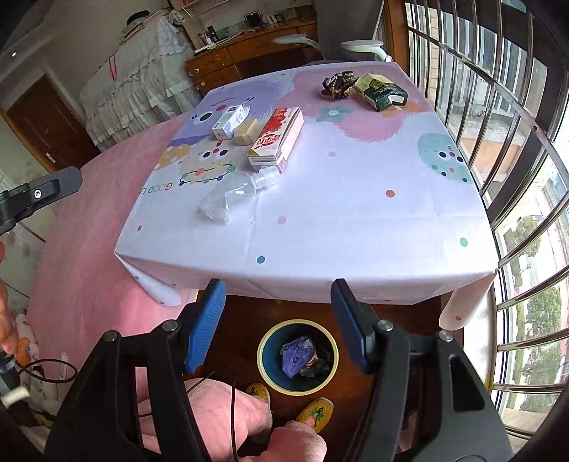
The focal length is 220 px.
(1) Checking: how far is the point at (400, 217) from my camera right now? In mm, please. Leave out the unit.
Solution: 259
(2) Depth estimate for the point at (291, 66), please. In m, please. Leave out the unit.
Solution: 1.29
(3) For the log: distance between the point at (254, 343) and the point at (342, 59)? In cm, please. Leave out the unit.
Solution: 158
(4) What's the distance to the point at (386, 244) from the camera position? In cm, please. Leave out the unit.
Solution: 25
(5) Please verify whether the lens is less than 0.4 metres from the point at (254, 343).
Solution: no
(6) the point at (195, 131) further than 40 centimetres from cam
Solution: yes
